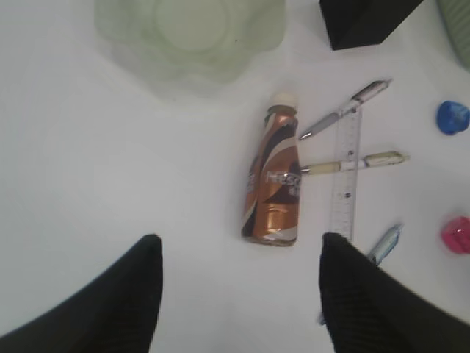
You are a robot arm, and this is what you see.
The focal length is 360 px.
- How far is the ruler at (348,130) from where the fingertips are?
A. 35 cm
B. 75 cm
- A. 35 cm
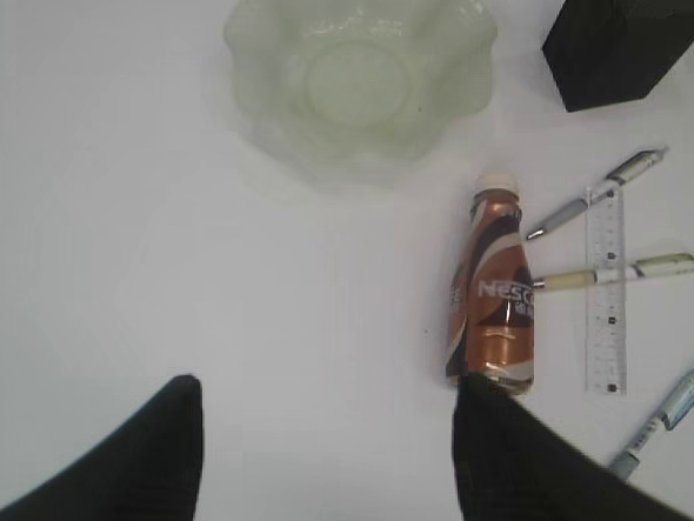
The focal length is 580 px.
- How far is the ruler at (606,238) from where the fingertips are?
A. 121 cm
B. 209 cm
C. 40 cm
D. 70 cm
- C. 40 cm
